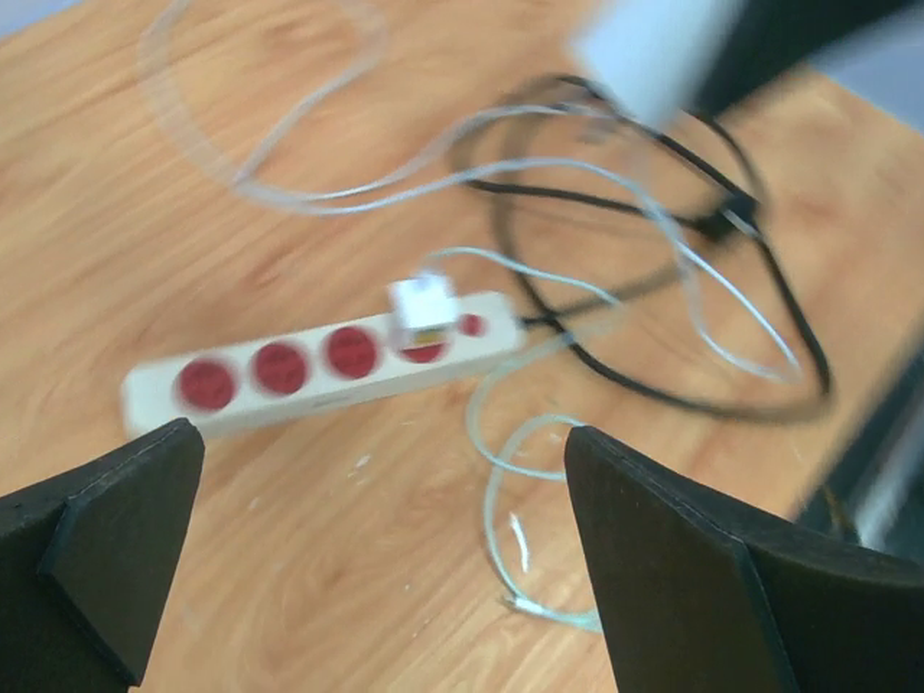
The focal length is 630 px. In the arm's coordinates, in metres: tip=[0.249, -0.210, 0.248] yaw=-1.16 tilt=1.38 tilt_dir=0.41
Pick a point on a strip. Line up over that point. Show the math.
Strip: at (315, 370)
Spot straight below the gripper: (370, 586)
Error right in the image: about -0.039 m
Error up in the image: about 0.121 m
Image right, in the arm's axes = (cos(yaw), sin(yaw)) = (cos(-1.16), sin(-1.16)) = (0.399, -0.917)
Image up, in the arm's axes = (-sin(yaw), cos(yaw)) = (0.917, 0.399)
Move = error right * image right + error up * image up = -0.039 * (0.399, -0.917) + 0.121 * (0.917, 0.399) = (0.095, 0.084) m
Goal = tip + move = (0.249, -0.210) + (0.095, 0.084) = (0.344, -0.126) m
Length of the move = sqrt(0.095^2 + 0.084^2) = 0.127 m
Lined up before moving (within 0.02 m)? 0.127 >= 0.02, so no
